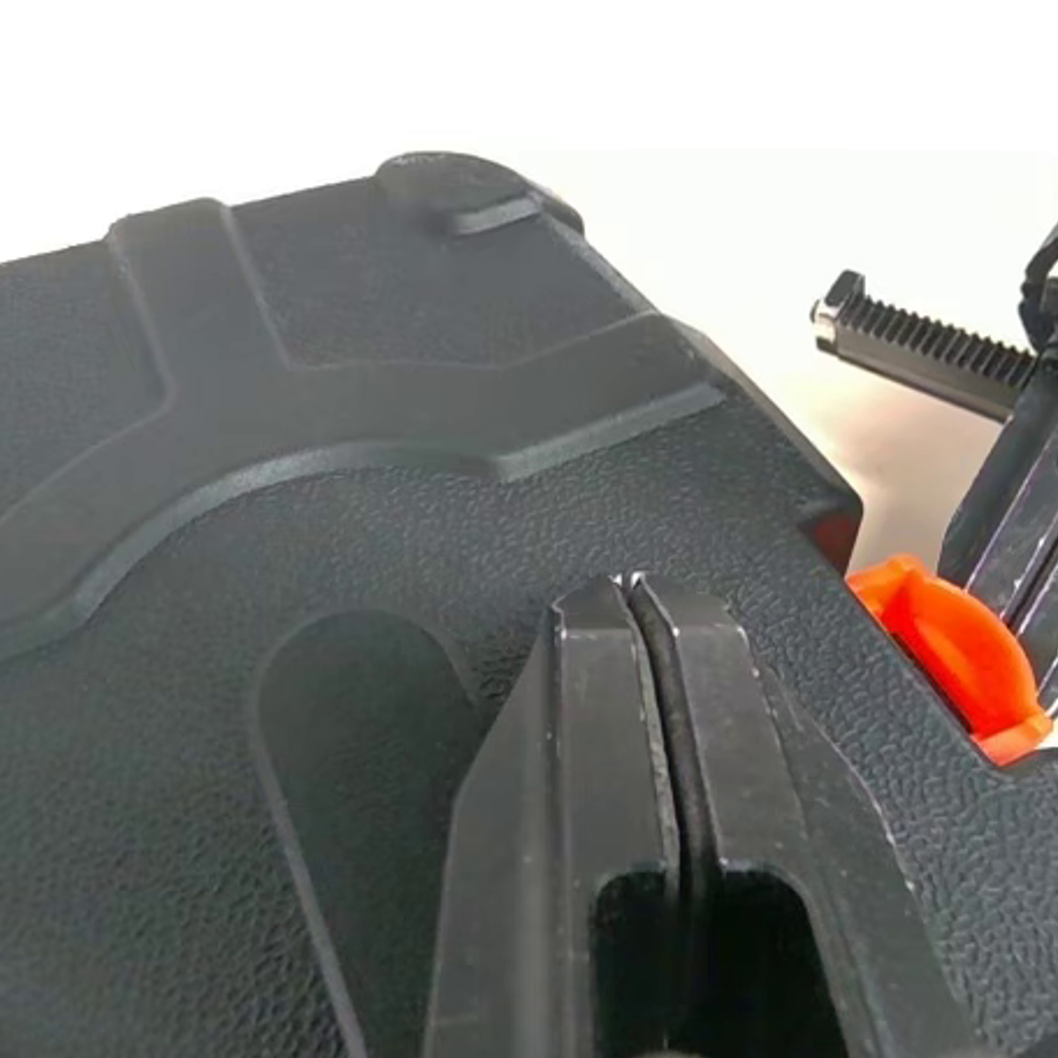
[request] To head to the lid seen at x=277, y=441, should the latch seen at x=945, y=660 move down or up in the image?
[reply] up
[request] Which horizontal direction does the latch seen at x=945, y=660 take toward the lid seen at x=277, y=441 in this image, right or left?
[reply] left
